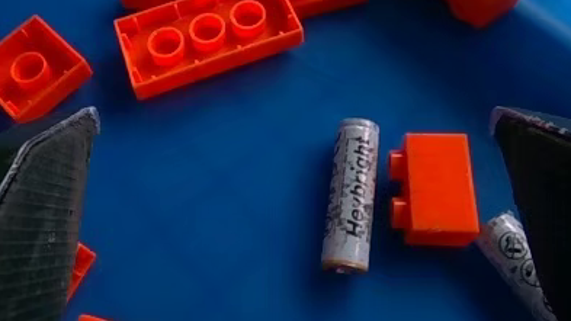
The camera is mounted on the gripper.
How long is it, the orange brick near [435, 212]? [cm] Just the number.
3.1
I'm about to grab the orange brick near [435, 212]. How wide is it? [cm] Just the number.
1.9
What's the end-to-end length of the battery near [347, 225]? [cm] Just the number.
4.5
I'm curious how wide the battery near [347, 225] is. [cm] Just the number.
1.2
